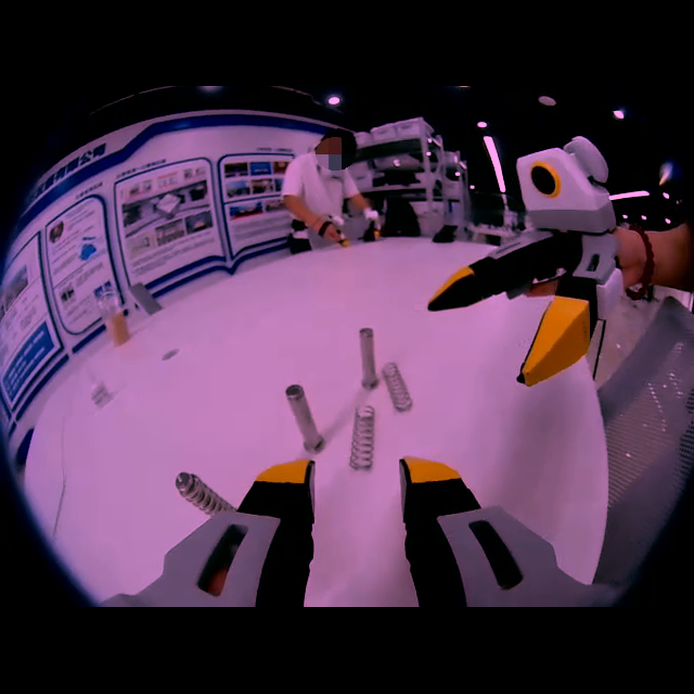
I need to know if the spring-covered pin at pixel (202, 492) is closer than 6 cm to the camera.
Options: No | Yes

No

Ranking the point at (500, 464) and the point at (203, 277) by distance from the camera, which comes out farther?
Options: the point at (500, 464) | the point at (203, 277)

the point at (203, 277)

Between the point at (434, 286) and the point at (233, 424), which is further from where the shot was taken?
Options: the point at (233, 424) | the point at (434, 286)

the point at (434, 286)

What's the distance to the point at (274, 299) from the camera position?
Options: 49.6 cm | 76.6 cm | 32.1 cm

49.6 cm

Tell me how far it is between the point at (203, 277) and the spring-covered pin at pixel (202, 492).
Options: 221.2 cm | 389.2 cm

221.2 cm

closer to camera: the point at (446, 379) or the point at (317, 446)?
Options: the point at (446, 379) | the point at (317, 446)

the point at (317, 446)

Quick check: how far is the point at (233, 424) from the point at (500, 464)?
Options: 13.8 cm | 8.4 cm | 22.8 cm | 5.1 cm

22.8 cm

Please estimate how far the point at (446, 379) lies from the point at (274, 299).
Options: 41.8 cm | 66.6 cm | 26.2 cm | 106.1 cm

41.8 cm

